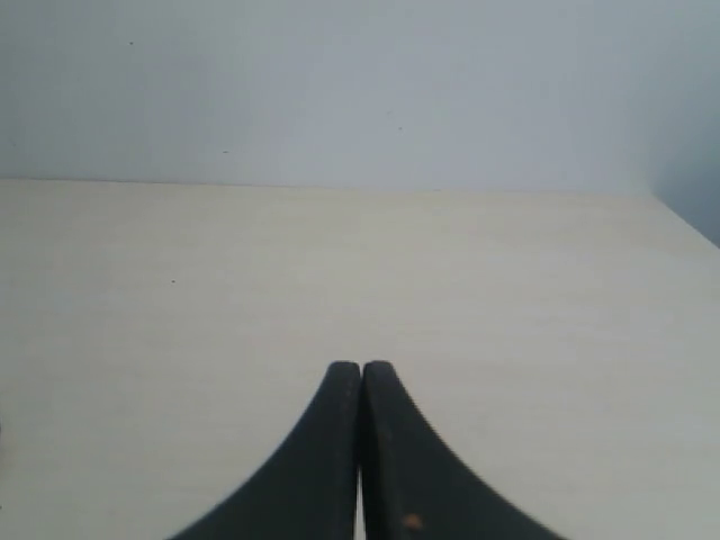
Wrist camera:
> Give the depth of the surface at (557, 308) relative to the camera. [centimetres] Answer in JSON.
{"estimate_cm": 47.8}
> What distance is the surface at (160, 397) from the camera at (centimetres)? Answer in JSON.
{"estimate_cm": 36.7}
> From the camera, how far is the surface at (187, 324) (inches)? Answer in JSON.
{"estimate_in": 17.0}
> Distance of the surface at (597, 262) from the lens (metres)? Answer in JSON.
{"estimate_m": 0.549}
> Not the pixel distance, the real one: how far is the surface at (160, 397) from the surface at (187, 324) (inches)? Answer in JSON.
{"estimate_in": 3.0}
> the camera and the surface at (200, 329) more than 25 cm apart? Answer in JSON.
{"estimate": true}
